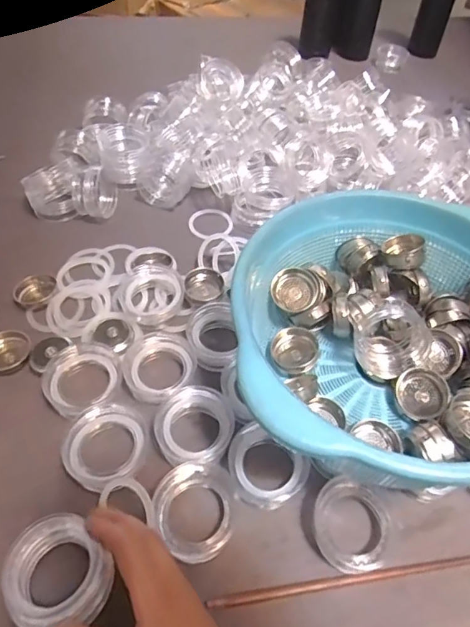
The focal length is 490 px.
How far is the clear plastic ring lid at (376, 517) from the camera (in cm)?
40.2
